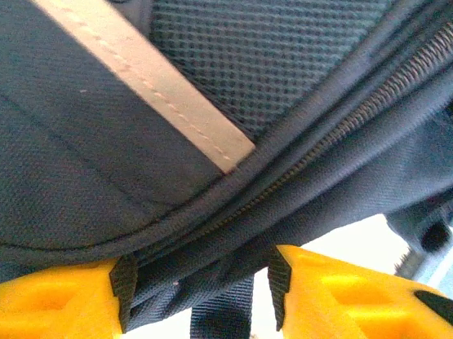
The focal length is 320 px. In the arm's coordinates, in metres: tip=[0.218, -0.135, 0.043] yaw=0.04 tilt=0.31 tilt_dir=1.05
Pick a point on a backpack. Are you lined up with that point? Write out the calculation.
Backpack: pixel (202, 108)
Where the gripper would land: (200, 260)
Offset right in the picture ≈ -0.001 m
Offset up in the picture ≈ 0.045 m
Picture right, in the arm's axes = (cos(yaw), sin(yaw)) = (cos(0.04), sin(0.04)) = (0.999, 0.040)
Picture up, in the arm's axes = (-sin(yaw), cos(yaw)) = (-0.040, 0.999)
Move = offset right × picture right + offset up × picture up = -0.001 × (0.999, 0.040) + 0.045 × (-0.040, 0.999) = (-0.003, 0.045) m
Goal = tip + move = (0.218, -0.135) + (-0.003, 0.045) = (0.215, -0.090) m
Length of the move = √((-0.003)² + 0.045²) = 0.045 m
Lined up (within 0.02 m)? 0.045 ≥ 0.02, so no
